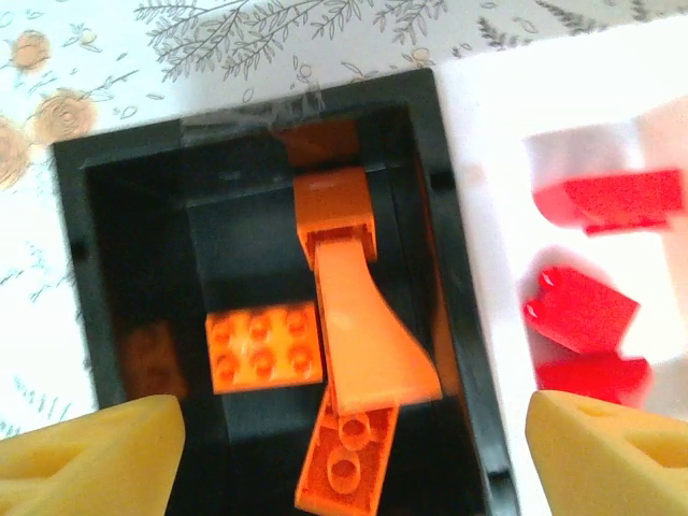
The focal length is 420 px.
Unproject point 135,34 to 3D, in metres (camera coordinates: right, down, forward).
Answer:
(-0.106, -0.112, 0.207)

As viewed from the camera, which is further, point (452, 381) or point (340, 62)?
point (340, 62)

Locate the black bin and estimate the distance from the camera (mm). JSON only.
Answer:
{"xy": [81, 247], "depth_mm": 126}

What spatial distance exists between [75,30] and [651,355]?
32.4cm

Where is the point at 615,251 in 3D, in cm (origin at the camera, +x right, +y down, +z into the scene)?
(12.8, -0.4, 19.8)

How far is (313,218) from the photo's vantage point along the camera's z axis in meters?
0.169

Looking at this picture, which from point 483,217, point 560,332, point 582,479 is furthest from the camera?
point 560,332

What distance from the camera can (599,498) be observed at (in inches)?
2.72

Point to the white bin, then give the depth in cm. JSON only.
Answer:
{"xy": [484, 161], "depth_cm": 12.4}

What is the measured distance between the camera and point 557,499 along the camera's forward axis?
0.082m

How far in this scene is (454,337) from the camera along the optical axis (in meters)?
0.123

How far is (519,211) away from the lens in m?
0.199

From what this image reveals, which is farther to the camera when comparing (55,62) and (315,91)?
(55,62)

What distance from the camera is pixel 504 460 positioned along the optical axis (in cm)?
12.2

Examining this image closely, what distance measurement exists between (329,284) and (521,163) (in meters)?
0.113

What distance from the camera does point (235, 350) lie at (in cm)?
17.8

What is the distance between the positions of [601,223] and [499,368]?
0.088 meters

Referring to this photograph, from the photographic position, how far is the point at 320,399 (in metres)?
0.199

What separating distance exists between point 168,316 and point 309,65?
0.134 metres
